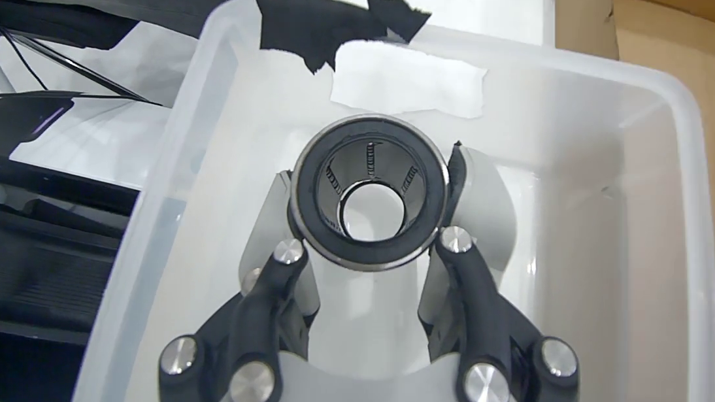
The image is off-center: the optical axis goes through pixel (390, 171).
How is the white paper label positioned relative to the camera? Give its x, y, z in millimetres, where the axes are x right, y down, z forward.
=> (11, -42, 155)
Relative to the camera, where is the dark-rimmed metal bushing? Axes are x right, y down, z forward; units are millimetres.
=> (15, 8, 105)
